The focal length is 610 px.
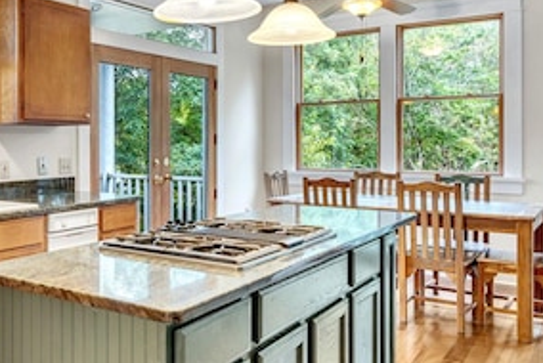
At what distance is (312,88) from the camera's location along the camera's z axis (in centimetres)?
657

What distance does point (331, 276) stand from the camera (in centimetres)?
223

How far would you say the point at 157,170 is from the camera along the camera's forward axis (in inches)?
200

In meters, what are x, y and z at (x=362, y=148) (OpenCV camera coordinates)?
(0.87, -0.35, 6.35)

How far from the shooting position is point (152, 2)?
4.89 m

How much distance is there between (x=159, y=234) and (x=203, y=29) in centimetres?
388

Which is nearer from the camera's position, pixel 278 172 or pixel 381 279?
pixel 381 279

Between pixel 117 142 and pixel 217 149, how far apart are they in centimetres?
140

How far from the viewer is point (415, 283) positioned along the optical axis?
4979 mm

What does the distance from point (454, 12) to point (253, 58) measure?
197cm

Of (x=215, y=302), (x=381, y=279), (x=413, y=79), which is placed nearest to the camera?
(x=215, y=302)

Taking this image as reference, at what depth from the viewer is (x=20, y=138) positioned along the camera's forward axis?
3709 millimetres

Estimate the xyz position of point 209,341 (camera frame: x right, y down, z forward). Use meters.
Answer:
(-0.16, 0.39, 1.53)

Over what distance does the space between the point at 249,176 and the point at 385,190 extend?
1.60 meters

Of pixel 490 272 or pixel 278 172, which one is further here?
pixel 278 172

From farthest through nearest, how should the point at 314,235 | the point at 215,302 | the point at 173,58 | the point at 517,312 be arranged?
the point at 173,58 > the point at 517,312 > the point at 314,235 > the point at 215,302

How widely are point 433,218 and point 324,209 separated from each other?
4.01 ft

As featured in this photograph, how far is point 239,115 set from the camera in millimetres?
6275

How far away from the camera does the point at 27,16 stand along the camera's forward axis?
3351mm

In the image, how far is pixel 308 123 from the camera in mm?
6607

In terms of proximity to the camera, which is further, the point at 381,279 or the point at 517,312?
the point at 517,312

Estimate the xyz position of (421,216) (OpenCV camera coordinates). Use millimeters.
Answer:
(956, 221, 4282)

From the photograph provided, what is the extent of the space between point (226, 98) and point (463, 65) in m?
2.20
